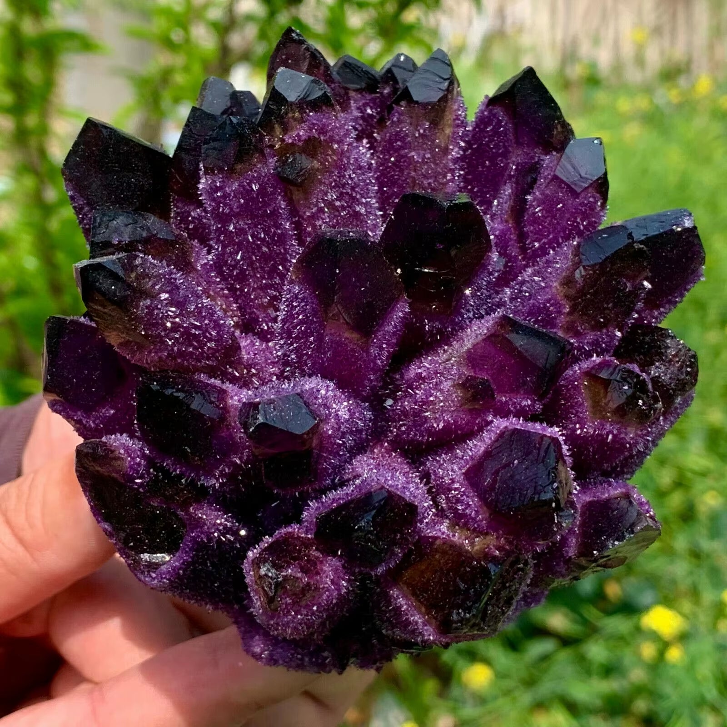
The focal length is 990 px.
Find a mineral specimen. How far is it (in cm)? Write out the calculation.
Location: (364, 355)
Edge pixels: (49, 324), (690, 390)
Size in pixels = √((690 - 49)² + (390 - 324)²) = 644 px
Physical size ≈ 10.5 cm
Depth = focal length · physical size / size in pixels = 990 · 10.5 / 644 = 16.1 cm
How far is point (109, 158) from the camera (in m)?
0.17
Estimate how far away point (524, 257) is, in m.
0.17
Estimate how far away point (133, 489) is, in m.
0.16
